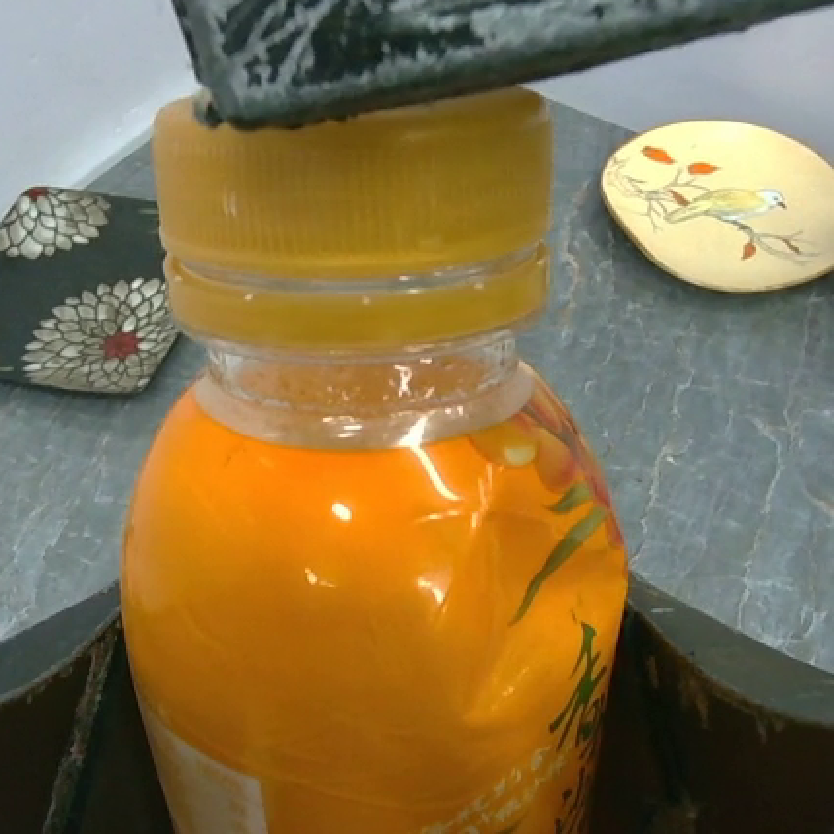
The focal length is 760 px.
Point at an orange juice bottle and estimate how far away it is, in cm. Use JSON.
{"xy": [376, 551], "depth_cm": 6.9}
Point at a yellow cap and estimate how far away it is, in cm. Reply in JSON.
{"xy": [286, 220], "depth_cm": 6.2}
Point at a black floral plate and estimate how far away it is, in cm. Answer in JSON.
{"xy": [61, 308], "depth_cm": 59.3}
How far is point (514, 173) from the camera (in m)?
0.067
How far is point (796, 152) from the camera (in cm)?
64.1
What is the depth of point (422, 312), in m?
0.073
